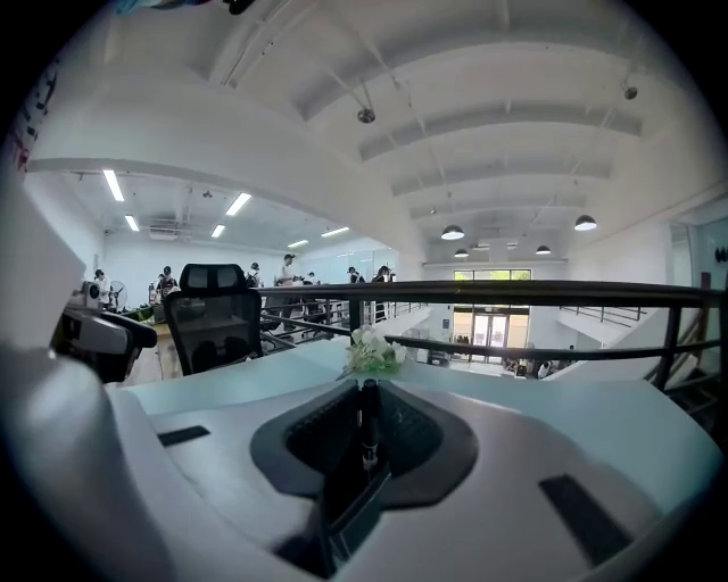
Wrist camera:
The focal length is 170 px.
closest to lens, pixel [498, 216] or pixel [369, 358]: Pixel [369, 358]
more remote of pixel [347, 139] and pixel [207, 308]: Pixel [347, 139]
pixel [449, 309] depth from viewpoint: 7.64 meters
depth excess of pixel [494, 161] over pixel [389, 375]: 2.36 meters
pixel [449, 309] to pixel [347, 139] straight line: 7.62 meters
